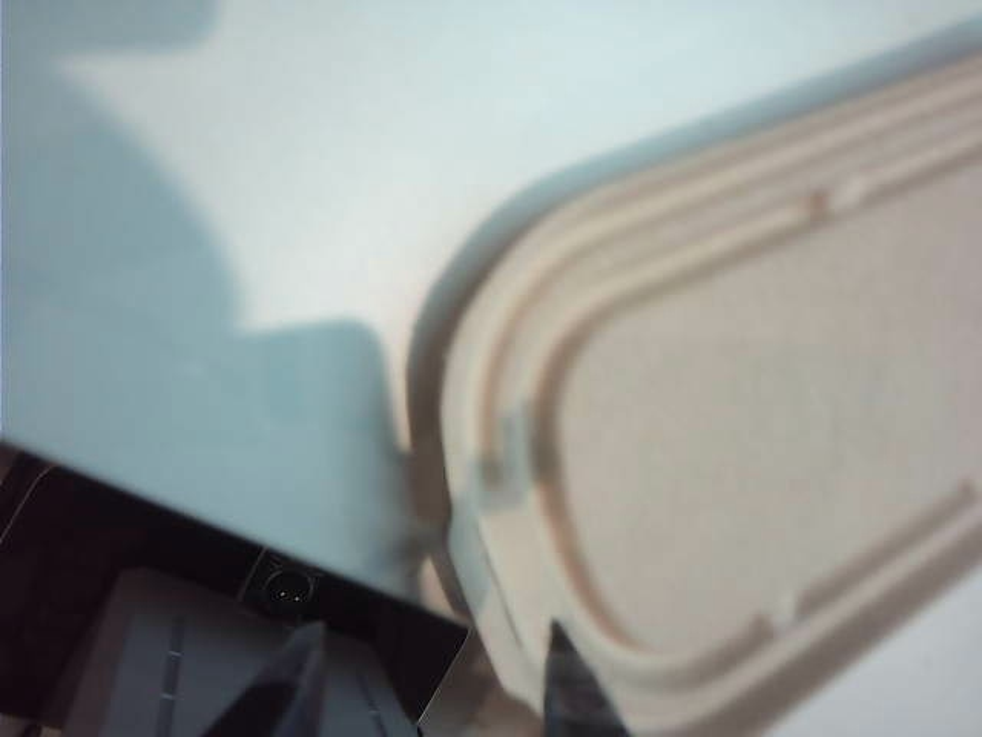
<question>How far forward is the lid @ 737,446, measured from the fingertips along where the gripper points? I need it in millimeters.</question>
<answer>65 mm.</answer>
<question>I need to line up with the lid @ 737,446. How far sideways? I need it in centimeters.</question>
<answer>Right: 6.1 cm.</answer>
